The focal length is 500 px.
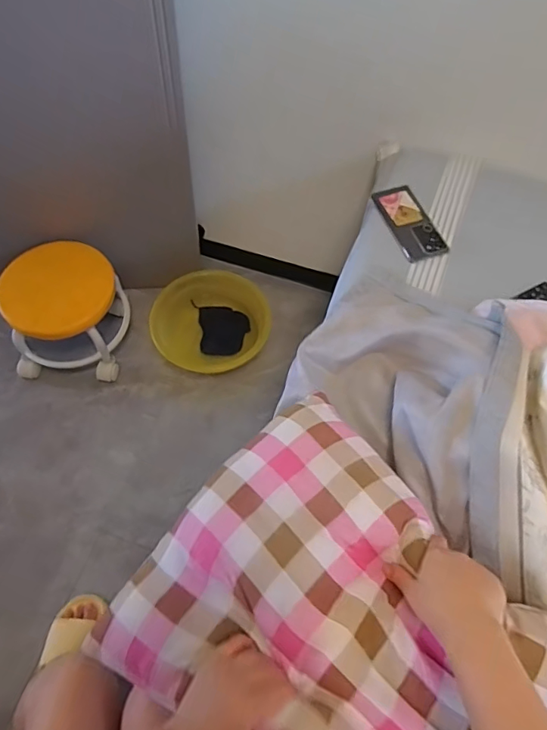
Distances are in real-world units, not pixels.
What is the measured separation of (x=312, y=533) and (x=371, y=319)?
357 mm

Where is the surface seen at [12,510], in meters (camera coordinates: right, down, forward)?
(-0.565, 0.313, 1.042)

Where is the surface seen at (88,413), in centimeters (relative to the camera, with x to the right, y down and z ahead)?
(-45.0, 11.6, 117.8)

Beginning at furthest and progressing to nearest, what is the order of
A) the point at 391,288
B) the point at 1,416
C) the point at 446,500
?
the point at 1,416 → the point at 391,288 → the point at 446,500

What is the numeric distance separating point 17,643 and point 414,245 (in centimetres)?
106.4

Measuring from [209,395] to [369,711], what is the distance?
2.753 ft

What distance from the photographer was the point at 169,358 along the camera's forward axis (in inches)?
49.33

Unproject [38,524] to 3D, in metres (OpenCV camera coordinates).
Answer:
(-0.507, 0.343, 1.040)

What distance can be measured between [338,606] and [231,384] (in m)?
0.782

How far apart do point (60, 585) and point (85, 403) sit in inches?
16.03

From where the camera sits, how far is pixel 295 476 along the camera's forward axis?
558 mm

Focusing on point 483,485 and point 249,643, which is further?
point 483,485

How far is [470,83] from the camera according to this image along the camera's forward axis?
1.226 metres

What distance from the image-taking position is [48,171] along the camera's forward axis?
120.3 cm

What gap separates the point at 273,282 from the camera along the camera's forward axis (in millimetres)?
1386

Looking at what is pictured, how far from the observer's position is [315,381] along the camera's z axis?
71.8 centimetres

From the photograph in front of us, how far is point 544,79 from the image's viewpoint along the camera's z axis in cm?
114.0

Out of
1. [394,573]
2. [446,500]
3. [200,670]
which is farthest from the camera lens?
[446,500]

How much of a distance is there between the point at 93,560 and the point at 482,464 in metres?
0.816

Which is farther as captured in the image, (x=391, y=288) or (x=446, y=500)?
(x=391, y=288)

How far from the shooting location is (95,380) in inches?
47.75

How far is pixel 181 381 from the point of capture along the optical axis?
4.084 feet

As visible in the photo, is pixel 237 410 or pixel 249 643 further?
pixel 237 410
